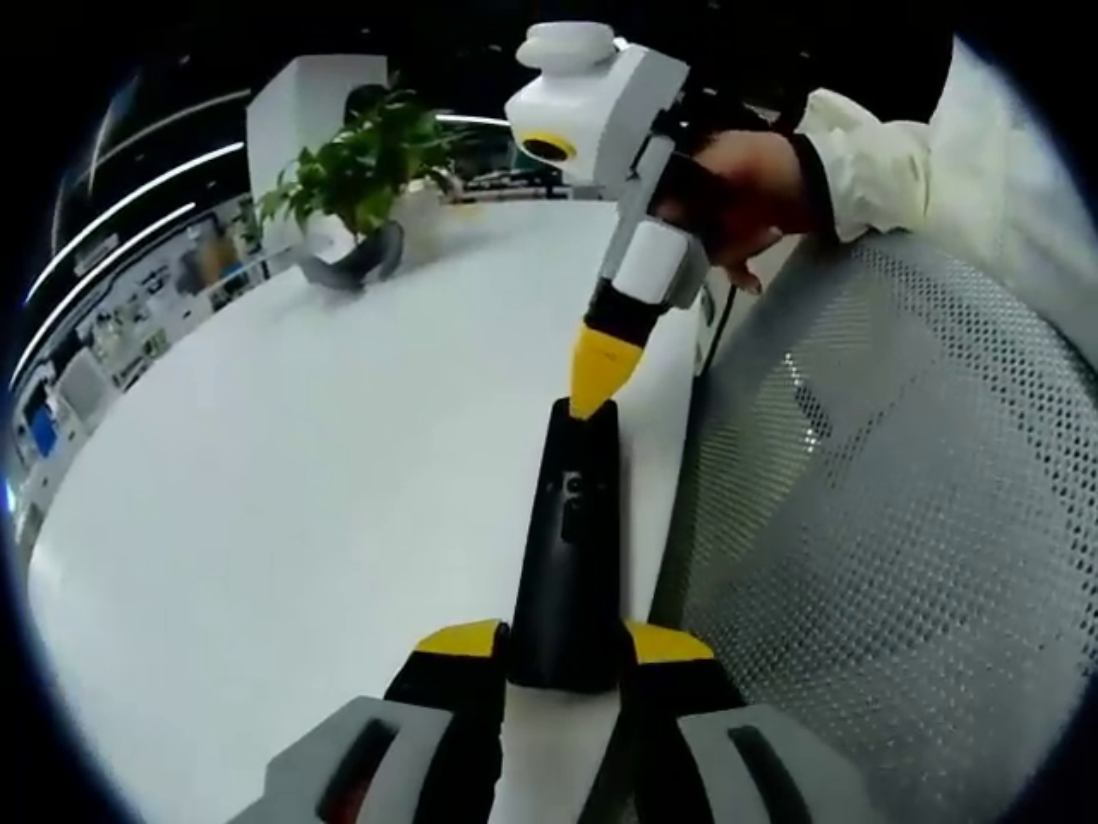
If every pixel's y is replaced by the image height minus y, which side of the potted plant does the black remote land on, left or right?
right
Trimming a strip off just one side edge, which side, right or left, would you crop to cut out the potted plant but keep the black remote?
left
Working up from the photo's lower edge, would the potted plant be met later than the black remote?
yes
